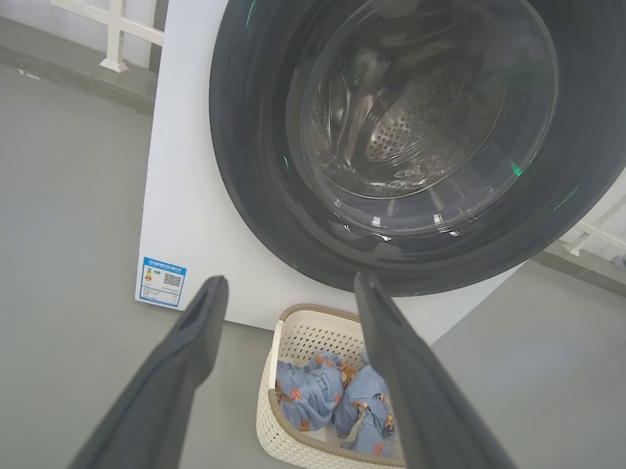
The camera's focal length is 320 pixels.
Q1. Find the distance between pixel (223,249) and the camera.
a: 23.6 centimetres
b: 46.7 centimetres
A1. b

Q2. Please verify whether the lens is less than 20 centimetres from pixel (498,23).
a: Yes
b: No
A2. b

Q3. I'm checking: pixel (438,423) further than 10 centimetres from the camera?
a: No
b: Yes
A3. a

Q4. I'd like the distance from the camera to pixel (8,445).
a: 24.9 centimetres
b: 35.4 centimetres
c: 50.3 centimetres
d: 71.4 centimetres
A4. b

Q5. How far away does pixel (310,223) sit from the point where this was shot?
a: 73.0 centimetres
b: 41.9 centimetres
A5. b

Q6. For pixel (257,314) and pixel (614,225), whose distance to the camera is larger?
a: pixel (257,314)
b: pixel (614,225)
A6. b

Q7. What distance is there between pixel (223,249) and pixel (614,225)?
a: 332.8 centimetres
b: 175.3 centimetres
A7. b

